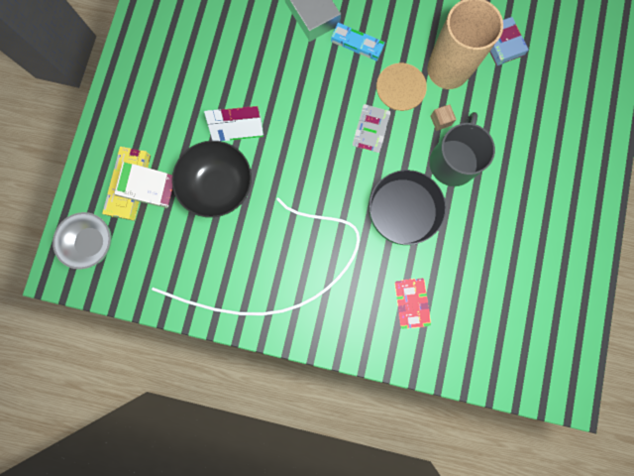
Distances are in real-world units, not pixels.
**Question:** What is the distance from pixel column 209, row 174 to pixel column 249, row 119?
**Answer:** 0.12 m

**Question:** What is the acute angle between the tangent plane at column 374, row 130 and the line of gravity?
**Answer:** 90 deg

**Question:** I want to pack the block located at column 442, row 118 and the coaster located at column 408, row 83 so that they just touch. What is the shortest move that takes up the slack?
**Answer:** 0.03 m

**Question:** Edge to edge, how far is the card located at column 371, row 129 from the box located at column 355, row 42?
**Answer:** 0.09 m

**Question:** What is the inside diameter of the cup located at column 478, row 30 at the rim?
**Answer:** 0.08 m

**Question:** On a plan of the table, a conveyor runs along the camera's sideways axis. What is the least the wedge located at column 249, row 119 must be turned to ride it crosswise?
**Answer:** 83 deg

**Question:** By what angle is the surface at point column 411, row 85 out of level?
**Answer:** 0 deg

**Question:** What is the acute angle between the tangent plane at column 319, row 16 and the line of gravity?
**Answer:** 90 deg

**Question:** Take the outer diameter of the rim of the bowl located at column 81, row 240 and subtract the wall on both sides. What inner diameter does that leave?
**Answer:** 0.09 m

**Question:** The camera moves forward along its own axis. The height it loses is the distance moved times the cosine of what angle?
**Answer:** 8 deg

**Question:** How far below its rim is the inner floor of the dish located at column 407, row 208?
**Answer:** 0.04 m

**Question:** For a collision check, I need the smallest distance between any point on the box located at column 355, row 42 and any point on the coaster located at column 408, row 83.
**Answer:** 0.02 m

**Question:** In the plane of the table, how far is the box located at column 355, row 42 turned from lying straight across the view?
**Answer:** 24 deg

